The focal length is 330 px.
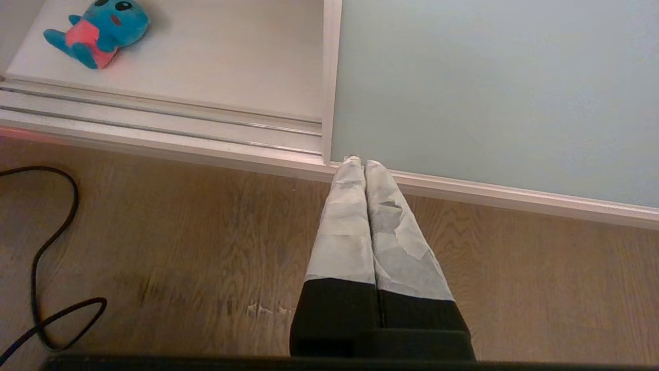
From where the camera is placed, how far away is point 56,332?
606 mm

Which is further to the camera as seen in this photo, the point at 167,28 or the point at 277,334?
the point at 167,28

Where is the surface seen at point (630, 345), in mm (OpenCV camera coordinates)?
(587, 312, 652)

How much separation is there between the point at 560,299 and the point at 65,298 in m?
0.974

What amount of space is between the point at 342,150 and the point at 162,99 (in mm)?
397

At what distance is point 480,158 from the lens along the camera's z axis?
1.794 feet

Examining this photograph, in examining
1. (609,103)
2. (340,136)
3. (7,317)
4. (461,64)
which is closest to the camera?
(461,64)

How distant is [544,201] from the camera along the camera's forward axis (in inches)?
25.85

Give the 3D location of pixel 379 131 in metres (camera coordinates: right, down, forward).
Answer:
(0.070, -0.085, 0.505)

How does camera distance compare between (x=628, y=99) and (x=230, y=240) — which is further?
(x=230, y=240)

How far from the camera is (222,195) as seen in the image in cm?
70.2

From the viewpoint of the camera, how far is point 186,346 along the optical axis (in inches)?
24.01

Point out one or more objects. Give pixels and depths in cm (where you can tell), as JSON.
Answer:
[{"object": "wood floor", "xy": [180, 232], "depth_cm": 67.4}, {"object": "black cable", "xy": [39, 253]}]

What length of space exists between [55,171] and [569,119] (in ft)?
3.076

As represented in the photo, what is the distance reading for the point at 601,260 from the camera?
70.2cm

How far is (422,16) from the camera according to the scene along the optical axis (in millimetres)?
299

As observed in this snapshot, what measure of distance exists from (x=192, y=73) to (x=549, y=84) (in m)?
0.638

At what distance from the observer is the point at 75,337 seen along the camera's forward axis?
1.986 feet
